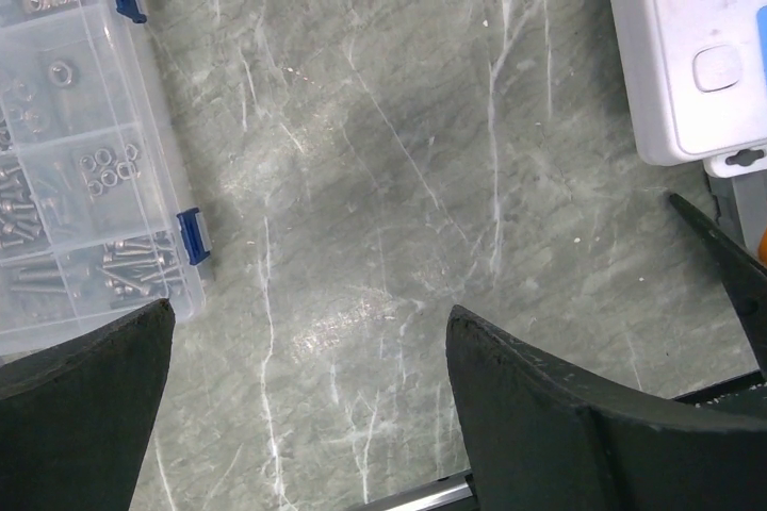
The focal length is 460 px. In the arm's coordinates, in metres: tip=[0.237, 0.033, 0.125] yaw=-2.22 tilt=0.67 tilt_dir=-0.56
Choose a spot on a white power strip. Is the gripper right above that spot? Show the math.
White power strip: pixel (700, 45)
Going straight down, the gripper lands at: (332, 245)
Offset right in the image: about 0.138 m
Offset up in the image: about 0.091 m
Image right, in the arm's axes = (cos(yaw), sin(yaw)) = (cos(-2.22), sin(-2.22)) = (-0.605, -0.797)
Image up, in the arm's axes = (-sin(yaw), cos(yaw)) = (0.797, -0.605)
Move = offset right * image right + offset up * image up = 0.138 * (-0.605, -0.797) + 0.091 * (0.797, -0.605) = (-0.011, -0.165) m
Target = tip + move = (0.237, 0.033) + (-0.011, -0.165) = (0.226, -0.132) m
Length of the move = sqrt((-0.011)^2 + (-0.165)^2) = 0.165 m
Lined up (within 0.02 m)? 0.165 >= 0.02, so no
